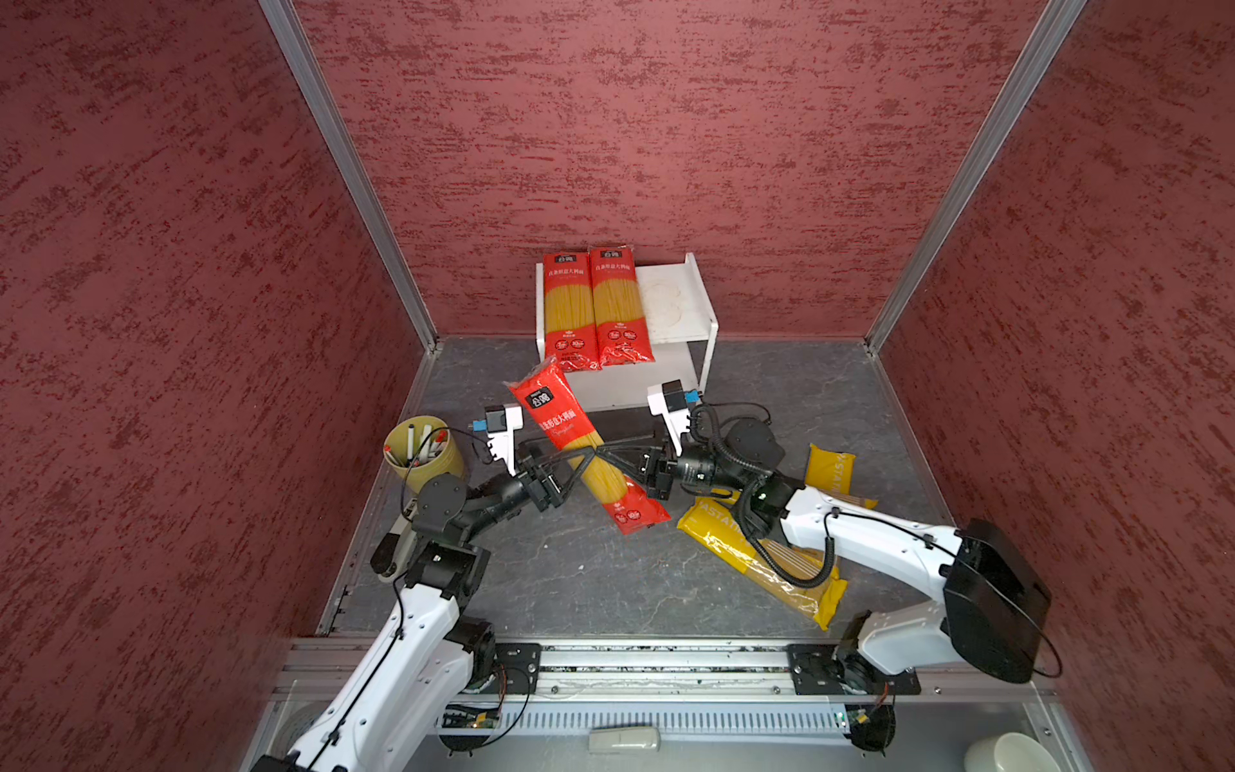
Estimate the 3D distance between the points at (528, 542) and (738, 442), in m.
0.52
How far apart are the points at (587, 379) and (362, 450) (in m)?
0.50
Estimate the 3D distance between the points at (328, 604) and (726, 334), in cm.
106.4
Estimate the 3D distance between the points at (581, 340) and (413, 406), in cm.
62.3
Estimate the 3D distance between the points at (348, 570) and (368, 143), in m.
0.82
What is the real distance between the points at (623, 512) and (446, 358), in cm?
75.3
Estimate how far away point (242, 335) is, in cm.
66.7
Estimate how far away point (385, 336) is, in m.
1.05
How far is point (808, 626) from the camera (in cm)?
80.3
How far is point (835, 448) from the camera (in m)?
1.03
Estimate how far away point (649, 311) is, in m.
0.81
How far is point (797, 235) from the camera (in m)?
1.03
